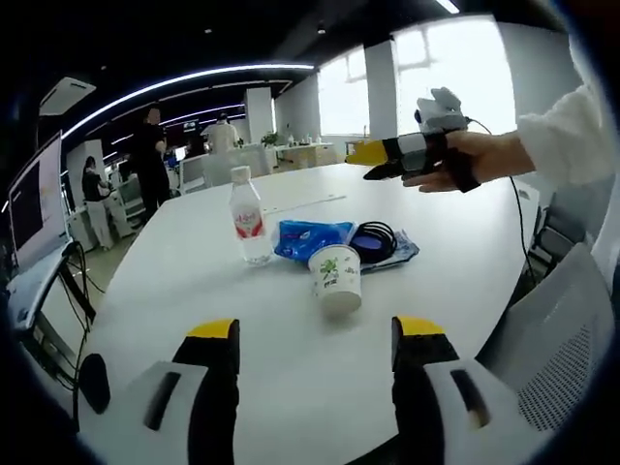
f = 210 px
Suppose a laser rangefinder on the camera measures both. Which reflection returns later, the blue packet at (310, 234) or the paper cup? the blue packet
For a time-of-flight sensor at the lens, would the paper cup or the blue packet at (310, 234) return its echo earlier? Answer the paper cup or the blue packet at (310, 234). the paper cup
